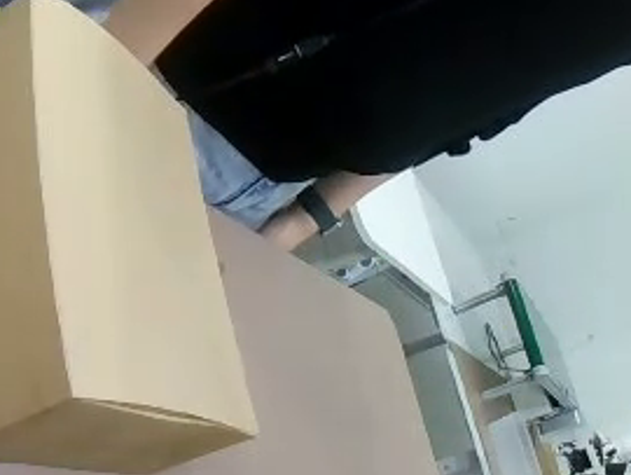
What's the straight distance from the box @ [80, 249] over to the point at [267, 179]?
A: 54.6 cm
B: 11.1 cm
C: 18.8 cm
D: 32.1 cm
-> A
Need the closer of the point at [461, 354] and the box @ [80, 249] to the camera.
A: the box @ [80, 249]
B: the point at [461, 354]
-> A
Identify the one closer to the camera: the point at [505, 312] or the point at [103, 305].
A: the point at [505, 312]
B: the point at [103, 305]
-> B
which one is more distant the point at [267, 179] or the point at [503, 232]
A: the point at [503, 232]
B: the point at [267, 179]
-> A
The point at [36, 12] is how far from the camera?
A: 15.8 cm
B: 26.6 cm
C: 44.6 cm
-> C
distance camera the point at [89, 148]
A: 66.7 cm
B: 44.9 cm
C: 30.3 cm
D: 99.0 cm
-> B
